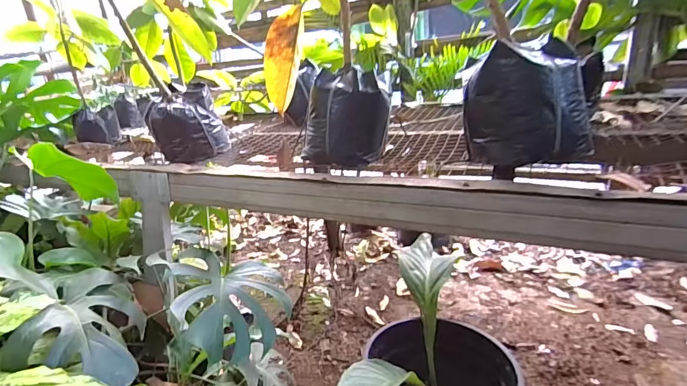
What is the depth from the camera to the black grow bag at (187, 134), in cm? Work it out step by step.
Opposite edges: (149, 130), (226, 130)
Physical span across the view ≈ 20.6 cm
Apparent span = 226 − 149 = 77 px
Focal length ≈ 390 px
Distance from the camera = focal length × physical span / apparent span = 390 × 20.6 / 77 = 104.3 cm
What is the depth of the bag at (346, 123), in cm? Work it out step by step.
Opposite edges: (346, 67), (346, 169)
Physical span across the view ≈ 22.8 cm
Apparent span = 169 − 67 = 102 px
Distance from the camera = focal length × physical span / apparent span = 390 × 22.8 / 102 = 87.2 cm
